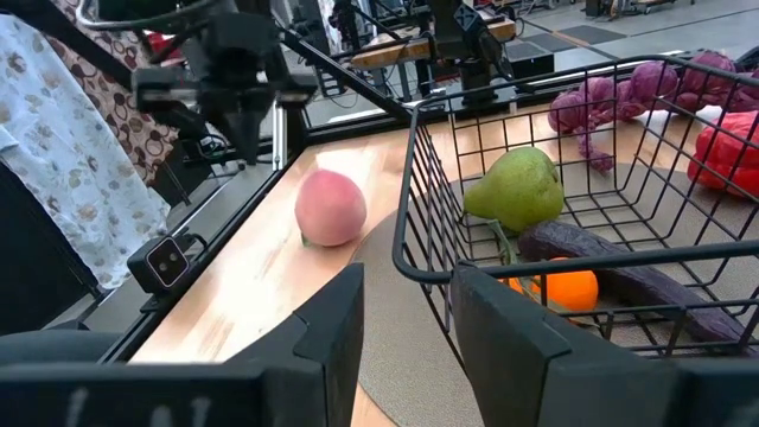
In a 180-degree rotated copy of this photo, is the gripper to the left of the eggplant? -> No
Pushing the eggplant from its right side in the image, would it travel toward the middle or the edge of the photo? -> The middle
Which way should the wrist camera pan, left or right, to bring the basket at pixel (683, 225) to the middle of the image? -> Right
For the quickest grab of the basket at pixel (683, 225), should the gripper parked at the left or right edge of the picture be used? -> Right
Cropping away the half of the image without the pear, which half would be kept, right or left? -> Right
